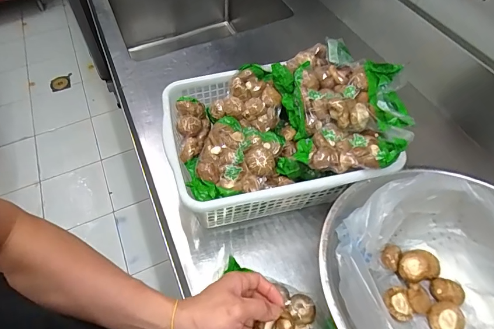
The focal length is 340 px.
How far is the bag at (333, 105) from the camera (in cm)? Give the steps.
Edge pixels: (283, 105), (405, 106)
Actual size ~ 21.1 cm
Size in the image = sqrt((405 - 283)**2 + (106 - 105)**2) = 122 px
Depth = focal length * actual size / size in the image = 340 * 21.1 / 122 = 58.8 cm
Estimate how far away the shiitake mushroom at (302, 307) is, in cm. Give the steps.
Edge pixels: (300, 293), (300, 324)
Actual size ~ 4.8 cm
Size in the image = 324 - 293 = 31 px
Depth = focal length * actual size / size in the image = 340 * 4.8 / 31 = 52.6 cm
